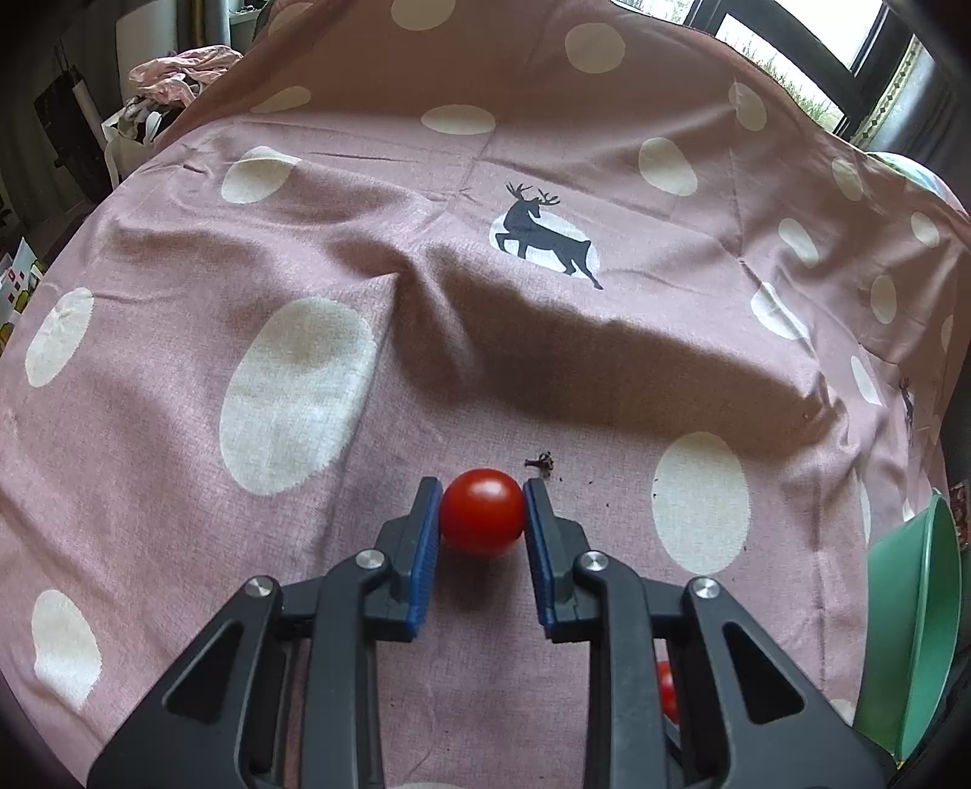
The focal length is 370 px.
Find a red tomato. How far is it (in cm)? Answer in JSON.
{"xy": [483, 505], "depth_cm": 10.3}
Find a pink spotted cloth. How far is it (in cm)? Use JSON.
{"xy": [295, 321], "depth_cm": 11.7}
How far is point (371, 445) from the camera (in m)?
0.11
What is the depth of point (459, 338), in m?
0.14
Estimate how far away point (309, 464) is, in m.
0.09
